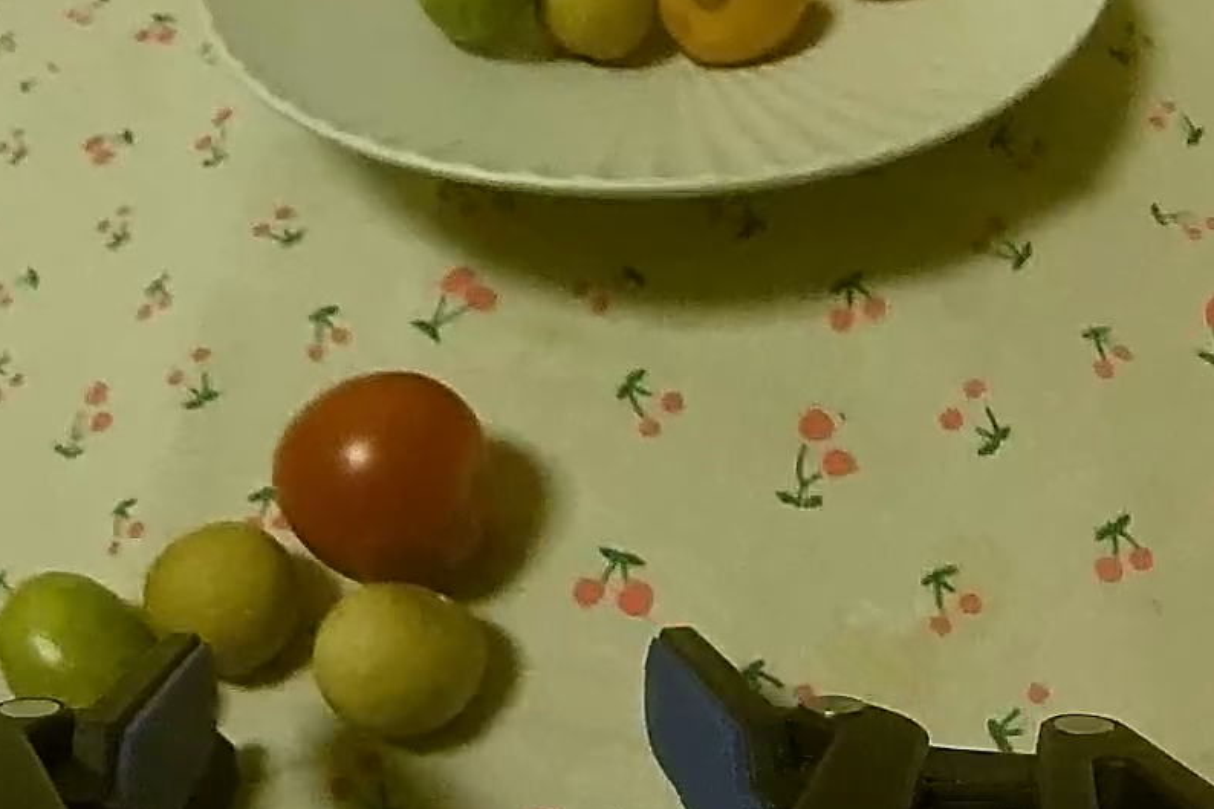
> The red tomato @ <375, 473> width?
3.6 centimeters
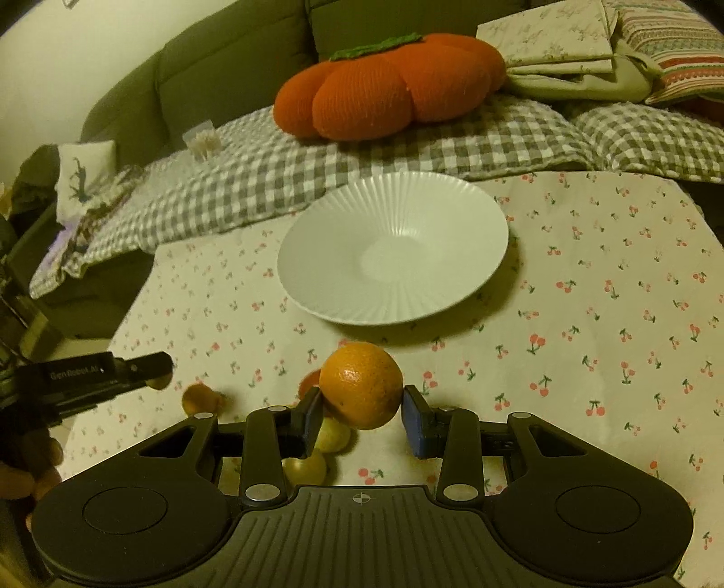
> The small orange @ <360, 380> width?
3.6 centimeters
